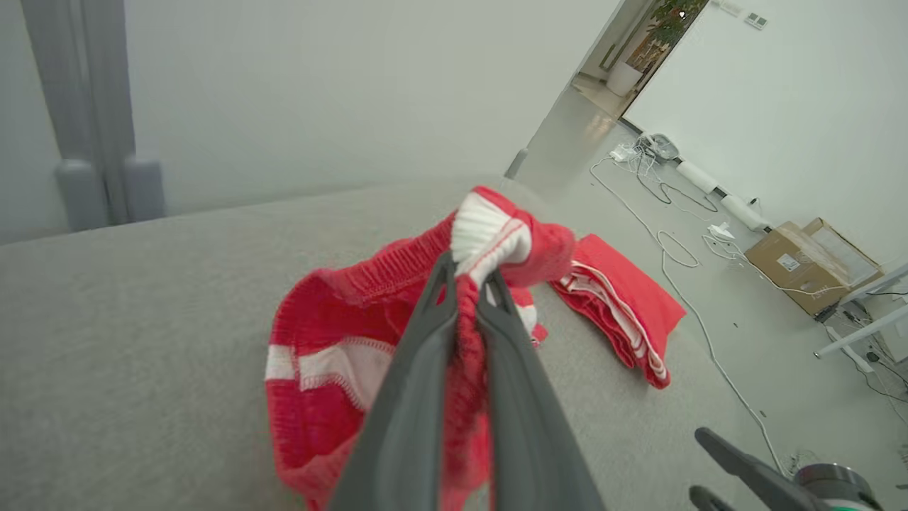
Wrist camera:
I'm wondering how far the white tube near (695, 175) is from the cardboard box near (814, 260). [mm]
1359 mm
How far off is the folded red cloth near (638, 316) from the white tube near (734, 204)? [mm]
3347 mm
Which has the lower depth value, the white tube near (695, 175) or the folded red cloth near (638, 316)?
the folded red cloth
